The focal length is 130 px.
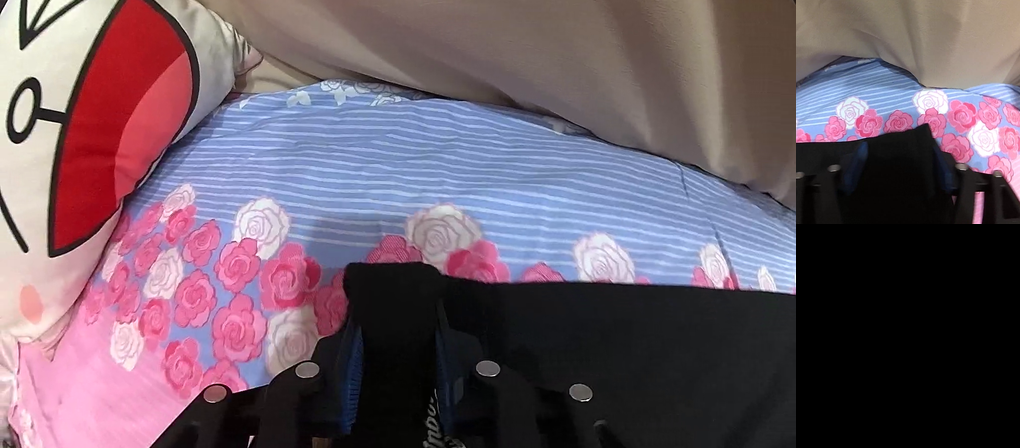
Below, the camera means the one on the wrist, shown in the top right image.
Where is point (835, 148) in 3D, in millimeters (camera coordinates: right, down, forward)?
(-71, 37, 112)

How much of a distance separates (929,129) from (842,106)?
0.095m

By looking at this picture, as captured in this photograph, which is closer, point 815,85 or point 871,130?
point 871,130

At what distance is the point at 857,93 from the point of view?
0.451 feet

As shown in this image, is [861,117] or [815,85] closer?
[861,117]

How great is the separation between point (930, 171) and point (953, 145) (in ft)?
0.101

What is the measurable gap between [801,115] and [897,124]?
0.418ft

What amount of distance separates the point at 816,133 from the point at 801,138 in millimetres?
28

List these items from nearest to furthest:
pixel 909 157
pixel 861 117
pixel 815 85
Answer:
pixel 909 157, pixel 861 117, pixel 815 85

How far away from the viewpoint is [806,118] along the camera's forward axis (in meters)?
0.126

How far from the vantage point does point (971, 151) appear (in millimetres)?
103

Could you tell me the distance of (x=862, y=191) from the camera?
0.087 metres

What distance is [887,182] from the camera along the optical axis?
9.2 cm

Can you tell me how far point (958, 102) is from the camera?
130 mm

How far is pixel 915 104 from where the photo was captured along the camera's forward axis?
13.0cm

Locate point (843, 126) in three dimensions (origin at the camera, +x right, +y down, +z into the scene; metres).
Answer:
(-0.066, 0.015, 0.121)

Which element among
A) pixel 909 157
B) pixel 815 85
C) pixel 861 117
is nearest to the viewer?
pixel 909 157

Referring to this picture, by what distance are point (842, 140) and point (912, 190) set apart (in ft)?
0.265

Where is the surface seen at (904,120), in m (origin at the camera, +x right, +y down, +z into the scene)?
(-0.003, 0.008, 0.122)

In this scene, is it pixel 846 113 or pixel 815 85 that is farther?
pixel 815 85

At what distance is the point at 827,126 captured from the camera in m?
0.121

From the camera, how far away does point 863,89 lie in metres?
0.140

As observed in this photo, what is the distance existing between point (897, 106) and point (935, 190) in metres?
0.085
